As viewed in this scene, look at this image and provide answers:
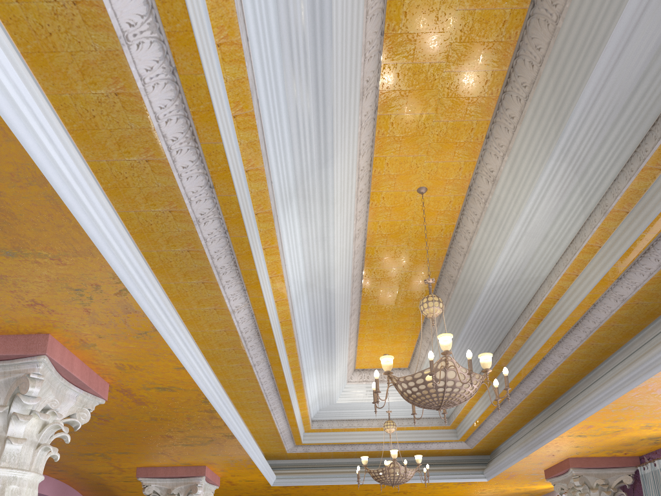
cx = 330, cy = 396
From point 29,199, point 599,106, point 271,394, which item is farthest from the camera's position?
point 271,394

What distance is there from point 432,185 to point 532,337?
2.08 m

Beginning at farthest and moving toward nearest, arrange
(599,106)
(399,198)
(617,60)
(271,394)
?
(271,394) > (399,198) > (599,106) > (617,60)

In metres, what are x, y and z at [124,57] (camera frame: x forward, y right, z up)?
(2.42, -0.90, 1.49)

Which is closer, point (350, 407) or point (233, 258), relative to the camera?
point (233, 258)

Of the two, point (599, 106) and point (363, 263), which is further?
point (363, 263)

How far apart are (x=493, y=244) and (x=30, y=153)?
4.06 m

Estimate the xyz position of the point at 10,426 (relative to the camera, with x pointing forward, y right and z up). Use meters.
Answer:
(3.87, -2.24, -0.21)

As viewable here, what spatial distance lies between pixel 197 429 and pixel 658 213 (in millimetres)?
4792

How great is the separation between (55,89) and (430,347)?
6064 millimetres

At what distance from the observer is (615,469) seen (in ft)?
27.3

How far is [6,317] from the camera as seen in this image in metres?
3.55

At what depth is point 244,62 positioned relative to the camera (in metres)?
2.82

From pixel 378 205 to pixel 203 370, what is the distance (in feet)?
7.41

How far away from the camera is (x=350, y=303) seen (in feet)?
21.8

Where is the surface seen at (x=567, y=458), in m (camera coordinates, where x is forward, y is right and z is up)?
(8.33, 3.57, -0.93)

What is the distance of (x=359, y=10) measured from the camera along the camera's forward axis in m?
3.15

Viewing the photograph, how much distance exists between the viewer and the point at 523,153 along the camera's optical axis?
4.17 metres

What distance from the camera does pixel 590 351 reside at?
5.78m

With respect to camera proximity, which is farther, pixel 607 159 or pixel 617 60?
pixel 607 159

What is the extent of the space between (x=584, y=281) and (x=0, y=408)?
4.70 m

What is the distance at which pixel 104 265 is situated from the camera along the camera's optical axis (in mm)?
2994

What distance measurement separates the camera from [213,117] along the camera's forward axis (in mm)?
2870
